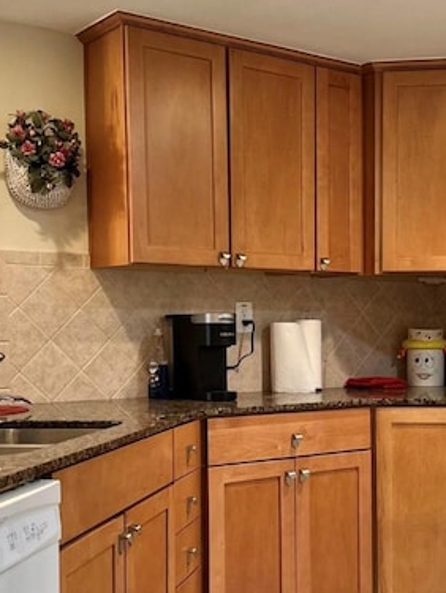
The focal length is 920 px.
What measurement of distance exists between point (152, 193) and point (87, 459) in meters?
1.40

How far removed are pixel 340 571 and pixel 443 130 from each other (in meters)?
1.75

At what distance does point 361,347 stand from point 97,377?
1232mm

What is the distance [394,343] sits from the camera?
13.5 ft

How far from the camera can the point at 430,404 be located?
3.27 metres

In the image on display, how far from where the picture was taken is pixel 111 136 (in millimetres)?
3258

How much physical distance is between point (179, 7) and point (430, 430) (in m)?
1.68

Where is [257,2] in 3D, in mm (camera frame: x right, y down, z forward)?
(117, -941, 3054)

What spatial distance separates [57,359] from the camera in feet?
10.9

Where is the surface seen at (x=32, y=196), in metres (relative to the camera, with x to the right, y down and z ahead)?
(-0.63, -0.33, 3.24)

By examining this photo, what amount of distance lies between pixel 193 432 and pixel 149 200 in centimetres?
83

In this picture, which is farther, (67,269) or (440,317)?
(440,317)

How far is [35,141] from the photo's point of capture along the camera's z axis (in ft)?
10.4

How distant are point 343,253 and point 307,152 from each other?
1.37ft

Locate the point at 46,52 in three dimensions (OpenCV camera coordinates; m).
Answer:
(-0.60, -0.83, 3.35)

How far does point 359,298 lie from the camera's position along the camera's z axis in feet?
13.2

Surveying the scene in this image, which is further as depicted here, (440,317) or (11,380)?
(440,317)

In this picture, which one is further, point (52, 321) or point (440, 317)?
point (440, 317)

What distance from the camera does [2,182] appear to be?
10.7 ft

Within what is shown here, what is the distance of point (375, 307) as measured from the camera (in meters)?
4.06

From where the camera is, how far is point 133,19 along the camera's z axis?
3.19 m
